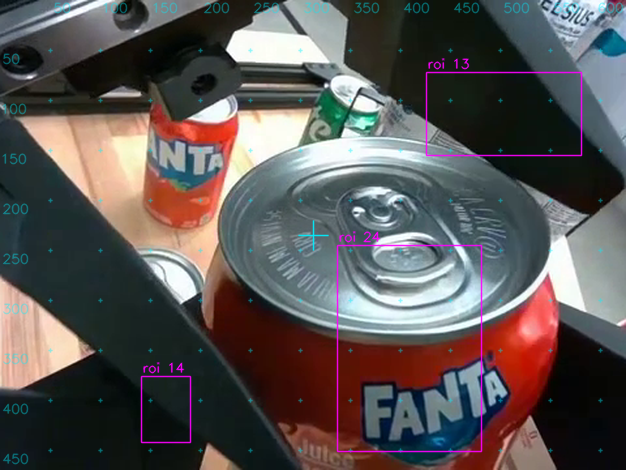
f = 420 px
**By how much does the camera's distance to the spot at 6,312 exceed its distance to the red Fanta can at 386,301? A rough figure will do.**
about 23 cm

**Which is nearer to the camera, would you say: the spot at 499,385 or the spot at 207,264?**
the spot at 499,385

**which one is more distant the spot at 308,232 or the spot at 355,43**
the spot at 355,43

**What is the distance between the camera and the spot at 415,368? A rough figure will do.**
about 6 cm

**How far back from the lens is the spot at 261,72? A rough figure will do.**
about 57 cm

